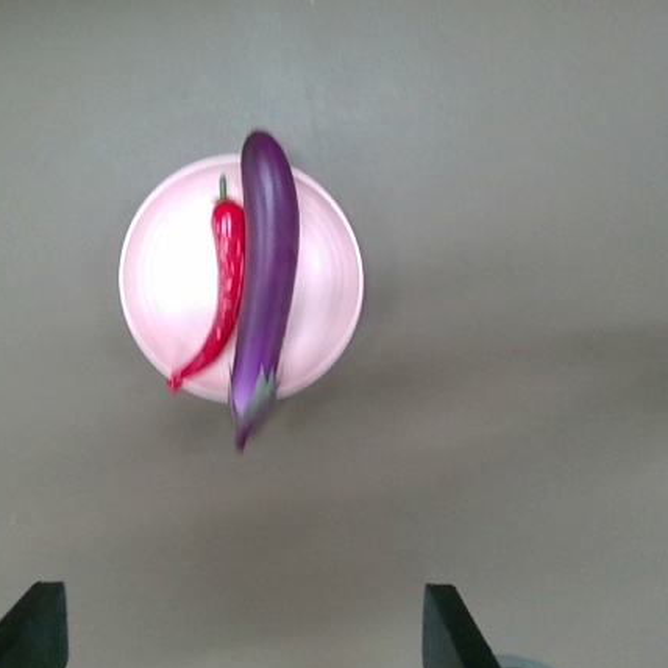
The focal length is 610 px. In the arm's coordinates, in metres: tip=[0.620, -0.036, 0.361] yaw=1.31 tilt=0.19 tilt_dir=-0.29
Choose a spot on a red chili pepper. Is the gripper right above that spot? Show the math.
Red chili pepper: pixel (227, 214)
Spot straight below the gripper: (273, 338)
Offset right in the image ≈ -0.034 m
Offset up in the image ≈ 0.090 m
Image right, in the arm's axes = (cos(yaw), sin(yaw)) = (cos(1.31), sin(1.31)) = (0.258, 0.966)
Image up, in the arm's axes = (-sin(yaw), cos(yaw)) = (-0.966, 0.258)
Move = offset right × image right + offset up × image up = -0.034 × (0.258, 0.966) + 0.090 × (-0.966, 0.258) = (-0.096, -0.010) m
New position = tip + move = (0.620, -0.036) + (-0.096, -0.010) = (0.524, -0.046) m
Length of the move = √((-0.096)² + (-0.010)²) = 0.097 m
Lined up (within 0.02 m)? 0.097 ≥ 0.02, so no
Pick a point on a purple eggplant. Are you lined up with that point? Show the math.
Purple eggplant: pixel (269, 181)
Spot straight below the gripper: (273, 338)
Offset right in the image ≈ 0.000 m
Offset up in the image ≈ 0.114 m
Image right, in the arm's axes = (cos(yaw), sin(yaw)) = (cos(1.31), sin(1.31)) = (0.258, 0.966)
Image up, in the arm's axes = (-sin(yaw), cos(yaw)) = (-0.966, 0.258)
Move = offset right × image right + offset up × image up = 0.000 × (0.258, 0.966) + 0.114 × (-0.966, 0.258) = (-0.110, 0.029) m
New position = tip + move = (0.620, -0.036) + (-0.110, 0.029) = (0.510, -0.007) m
Length of the move = √((-0.110)² + 0.029²) = 0.114 m
Lined up (within 0.02 m)? 0.114 ≥ 0.02, so no
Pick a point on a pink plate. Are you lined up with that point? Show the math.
Pink plate: pixel (167, 275)
Spot straight below the gripper: (273, 338)
Offset right in the image ≈ -0.088 m
Offset up in the image ≈ 0.042 m
Image right, in the arm's axes = (cos(yaw), sin(yaw)) = (cos(1.31), sin(1.31)) = (0.258, 0.966)
Image up, in the arm's axes = (-sin(yaw), cos(yaw)) = (-0.966, 0.258)
Move = offset right × image right + offset up × image up = -0.088 × (0.258, 0.966) + 0.042 × (-0.966, 0.258) = (-0.063, -0.074) m
New position = tip + move = (0.620, -0.036) + (-0.063, -0.074) = (0.557, -0.110) m
Length of the move = √((-0.063)² + (-0.074)²) = 0.097 m
Lined up (within 0.02 m)? 0.097 ≥ 0.02, so no
